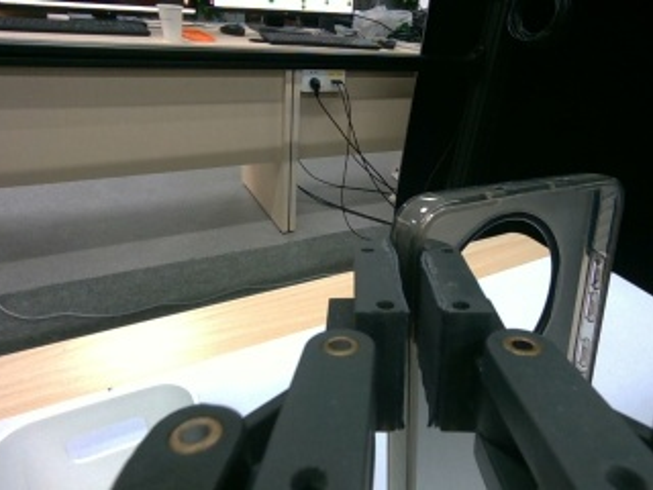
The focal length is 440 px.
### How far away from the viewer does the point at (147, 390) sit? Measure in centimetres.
Approx. 25.0 centimetres.

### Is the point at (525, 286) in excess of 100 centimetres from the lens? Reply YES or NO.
NO.

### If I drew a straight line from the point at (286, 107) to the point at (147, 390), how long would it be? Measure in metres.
Approx. 1.514 metres.

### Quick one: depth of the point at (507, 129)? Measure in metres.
Approx. 1.357 metres.

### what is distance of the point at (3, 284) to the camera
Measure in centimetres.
Approx. 157.0 centimetres.

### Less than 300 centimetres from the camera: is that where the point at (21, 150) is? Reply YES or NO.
YES.

